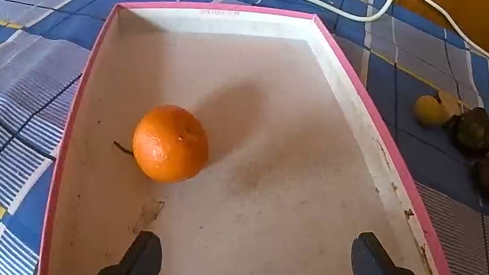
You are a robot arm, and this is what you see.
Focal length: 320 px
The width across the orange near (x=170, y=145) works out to 4 cm.
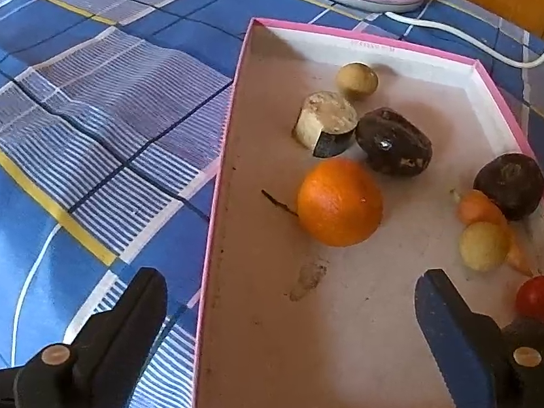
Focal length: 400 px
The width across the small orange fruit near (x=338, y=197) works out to 4 cm.
